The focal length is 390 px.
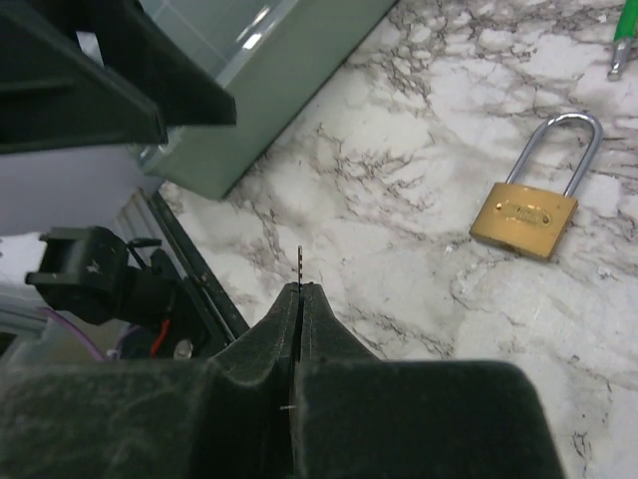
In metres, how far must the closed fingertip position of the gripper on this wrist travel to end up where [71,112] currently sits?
0.116

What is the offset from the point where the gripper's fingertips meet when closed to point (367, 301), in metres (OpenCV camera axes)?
(0.044, 0.031, 0.182)

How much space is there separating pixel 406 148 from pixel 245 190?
0.220 metres

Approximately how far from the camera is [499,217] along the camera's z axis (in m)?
0.277

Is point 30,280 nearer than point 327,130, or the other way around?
point 30,280

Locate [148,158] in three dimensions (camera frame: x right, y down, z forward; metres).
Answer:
(-0.195, -0.094, 0.436)

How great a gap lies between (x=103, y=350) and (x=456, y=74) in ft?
1.824

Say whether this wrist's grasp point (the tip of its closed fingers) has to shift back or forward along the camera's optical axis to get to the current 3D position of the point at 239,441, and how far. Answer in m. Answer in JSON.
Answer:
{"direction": "back", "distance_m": 0.105}

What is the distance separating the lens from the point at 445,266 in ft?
0.993

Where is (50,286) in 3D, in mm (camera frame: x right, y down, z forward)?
(-254, 42, 361)

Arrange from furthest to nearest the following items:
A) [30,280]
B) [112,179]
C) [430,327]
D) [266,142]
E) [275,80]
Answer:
[112,179] → [266,142] → [275,80] → [30,280] → [430,327]

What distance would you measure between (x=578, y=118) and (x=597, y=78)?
0.043m

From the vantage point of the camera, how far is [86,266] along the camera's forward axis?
376 millimetres

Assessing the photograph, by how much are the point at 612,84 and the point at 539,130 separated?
2.34 inches

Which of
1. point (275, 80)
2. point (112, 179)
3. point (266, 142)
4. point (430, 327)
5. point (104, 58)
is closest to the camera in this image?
point (104, 58)

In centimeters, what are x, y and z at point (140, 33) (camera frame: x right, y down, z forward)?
(-9.4, -10.8, 20.0)

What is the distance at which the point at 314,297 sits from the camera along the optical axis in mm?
124

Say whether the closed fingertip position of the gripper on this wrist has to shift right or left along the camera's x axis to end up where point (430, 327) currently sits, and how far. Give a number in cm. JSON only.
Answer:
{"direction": "right", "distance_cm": 8.6}

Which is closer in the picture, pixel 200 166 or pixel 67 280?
pixel 67 280

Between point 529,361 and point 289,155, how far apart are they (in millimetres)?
341

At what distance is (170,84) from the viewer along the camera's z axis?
205 millimetres

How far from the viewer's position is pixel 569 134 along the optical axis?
0.288 m

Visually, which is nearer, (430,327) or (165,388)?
(165,388)

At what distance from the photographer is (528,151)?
0.296 metres

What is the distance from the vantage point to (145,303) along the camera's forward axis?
0.442 m

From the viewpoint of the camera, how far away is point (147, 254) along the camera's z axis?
0.564 metres

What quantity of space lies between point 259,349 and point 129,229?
25.51 inches
